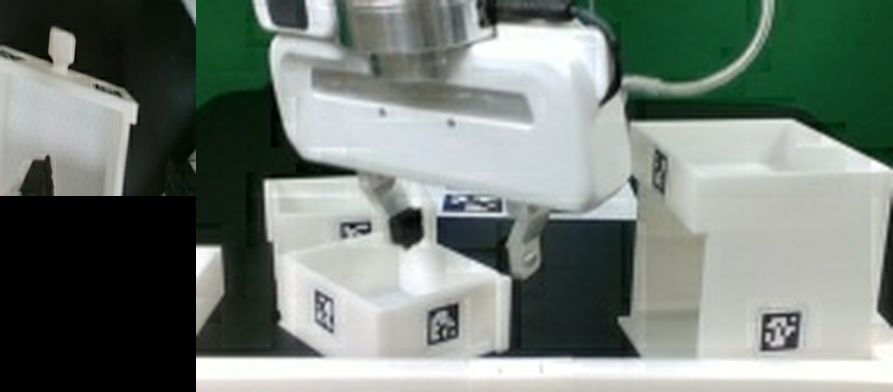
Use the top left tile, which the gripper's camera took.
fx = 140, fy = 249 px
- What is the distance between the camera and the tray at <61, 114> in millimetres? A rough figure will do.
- 131 mm
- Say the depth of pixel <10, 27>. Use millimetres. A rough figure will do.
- 125 mm
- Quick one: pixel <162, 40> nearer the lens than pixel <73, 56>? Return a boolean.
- false
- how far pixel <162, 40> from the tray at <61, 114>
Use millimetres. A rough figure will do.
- 102 mm
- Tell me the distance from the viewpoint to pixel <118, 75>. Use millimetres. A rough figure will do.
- 131 mm
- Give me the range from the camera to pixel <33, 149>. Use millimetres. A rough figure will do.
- 133 mm
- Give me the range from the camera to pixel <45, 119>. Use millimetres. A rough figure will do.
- 131 mm
